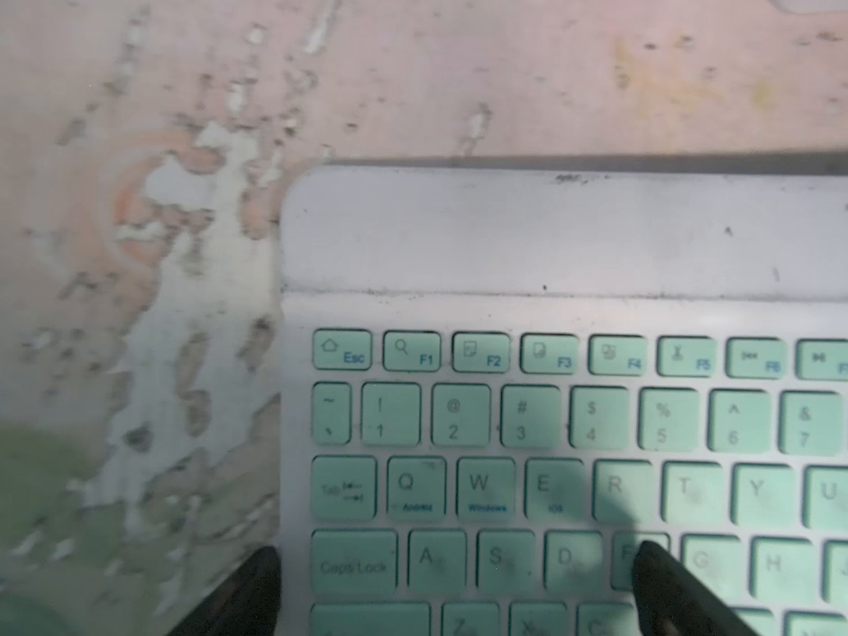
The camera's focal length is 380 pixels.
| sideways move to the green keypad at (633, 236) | Right 4 centimetres |
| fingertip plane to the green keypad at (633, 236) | 3 centimetres |
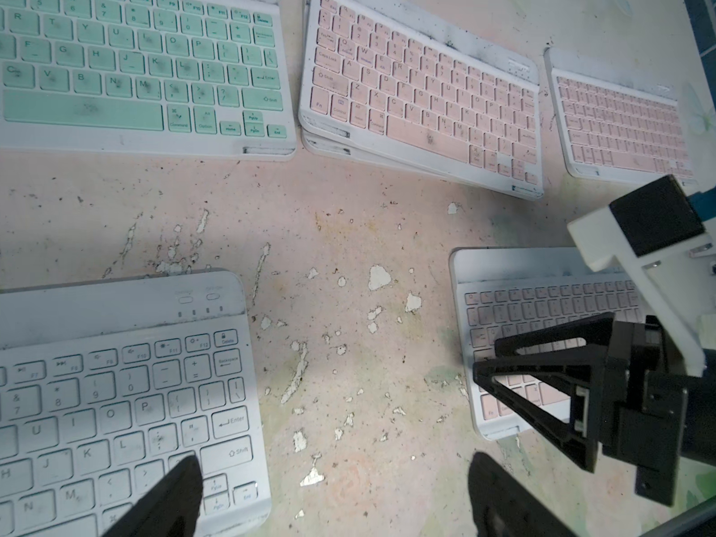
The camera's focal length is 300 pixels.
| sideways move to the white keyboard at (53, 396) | Left 16 centimetres |
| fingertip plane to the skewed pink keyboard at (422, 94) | 24 centimetres |
